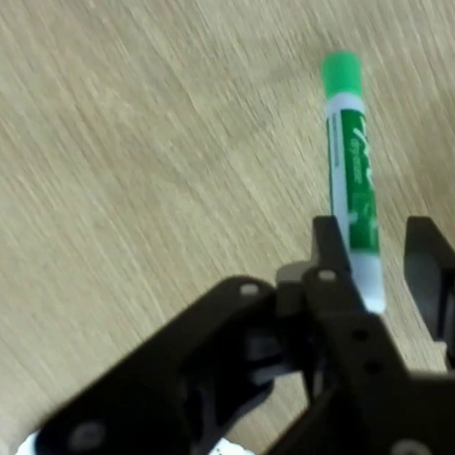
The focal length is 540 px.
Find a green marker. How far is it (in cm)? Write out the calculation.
Pixel: (348, 146)
Edge pixels: (329, 185), (372, 180)
Apparent span = √((372 − 329)² + (185 − 180)²) = 43 px
True span ≈ 1.4 cm
Distance from the camera = focal length × true span ÷ apparent span = 540 × 1.4 ÷ 43 = 17.6 cm
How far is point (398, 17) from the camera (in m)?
0.236
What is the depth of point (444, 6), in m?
0.235
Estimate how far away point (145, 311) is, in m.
0.281
